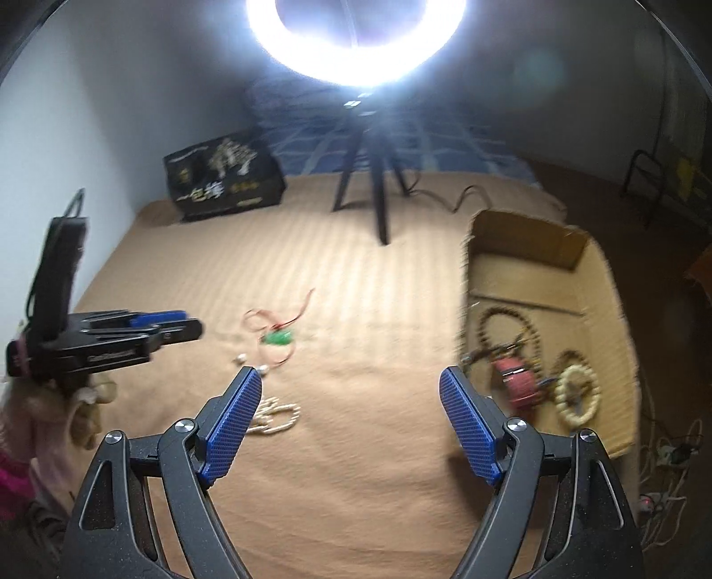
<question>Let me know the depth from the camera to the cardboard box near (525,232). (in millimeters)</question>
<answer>279 millimeters.</answer>
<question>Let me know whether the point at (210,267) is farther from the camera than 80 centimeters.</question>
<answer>Nope.</answer>
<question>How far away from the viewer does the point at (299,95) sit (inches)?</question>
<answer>34.1 inches.</answer>
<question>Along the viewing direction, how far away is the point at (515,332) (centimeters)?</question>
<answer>24.3 centimeters.</answer>
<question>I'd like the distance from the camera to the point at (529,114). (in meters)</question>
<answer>1.026 meters.</answer>
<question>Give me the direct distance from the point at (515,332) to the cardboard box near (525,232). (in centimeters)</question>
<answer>12.9 centimeters.</answer>
